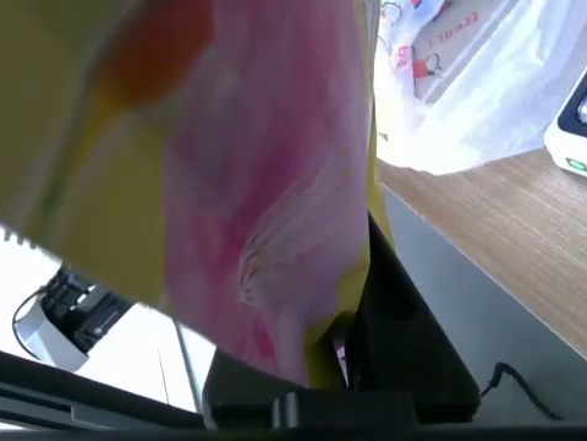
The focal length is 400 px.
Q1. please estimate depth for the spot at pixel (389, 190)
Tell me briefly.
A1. About 530 mm.

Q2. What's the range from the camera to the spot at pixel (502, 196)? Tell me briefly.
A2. It's roughly 422 mm from the lens.

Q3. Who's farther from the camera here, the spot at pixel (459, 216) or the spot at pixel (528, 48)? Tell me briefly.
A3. The spot at pixel (459, 216) lies farther out.

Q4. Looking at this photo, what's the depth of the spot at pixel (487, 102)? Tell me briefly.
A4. The camera is 379 mm from the spot at pixel (487, 102).

